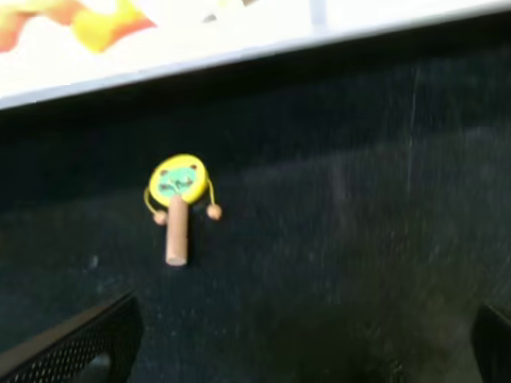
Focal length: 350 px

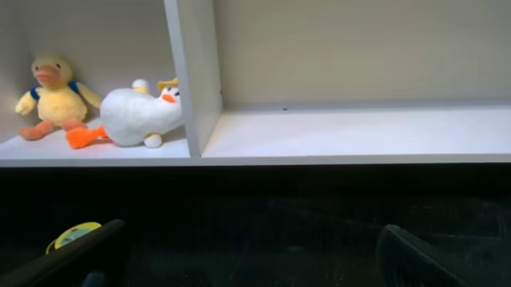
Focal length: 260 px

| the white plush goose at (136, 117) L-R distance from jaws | 14.9 centimeters left |
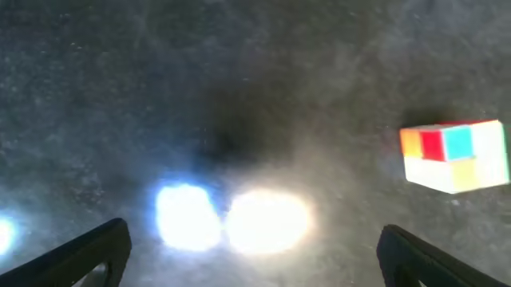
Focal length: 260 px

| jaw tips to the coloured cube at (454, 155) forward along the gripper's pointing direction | 10.2 centimeters |
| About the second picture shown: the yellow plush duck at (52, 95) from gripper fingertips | 44.1 centimeters |
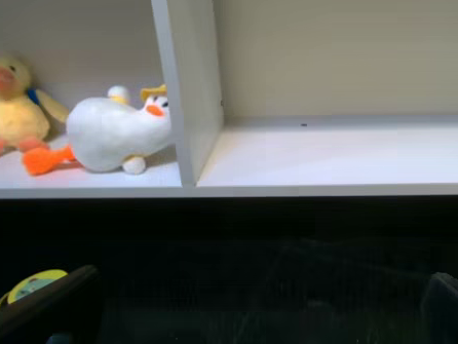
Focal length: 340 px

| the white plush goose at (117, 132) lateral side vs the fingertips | left |
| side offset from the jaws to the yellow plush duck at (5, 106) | 31.3 centimeters left |
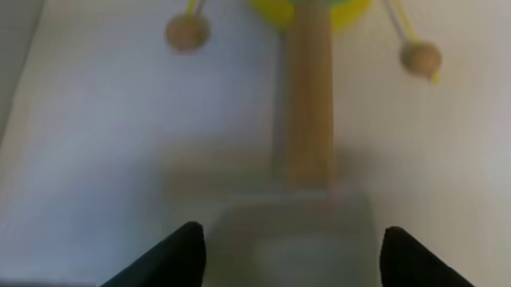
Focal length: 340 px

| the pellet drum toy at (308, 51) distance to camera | 11.4 centimeters |
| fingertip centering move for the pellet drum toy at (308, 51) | 0.4 centimeters right; 4.2 centimeters up |
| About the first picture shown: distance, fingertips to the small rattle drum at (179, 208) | 21.3 centimeters |
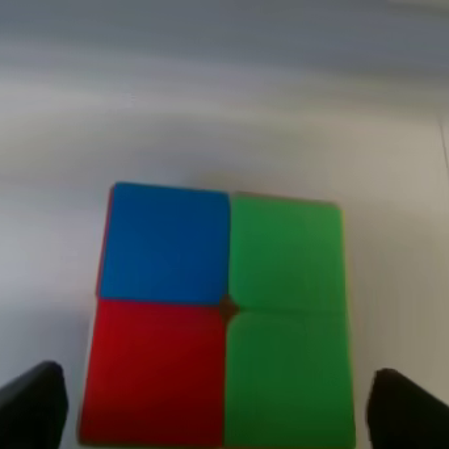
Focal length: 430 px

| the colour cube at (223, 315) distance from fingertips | 2.0 centimeters |
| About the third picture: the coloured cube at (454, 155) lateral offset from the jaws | 15.2 centimeters right |
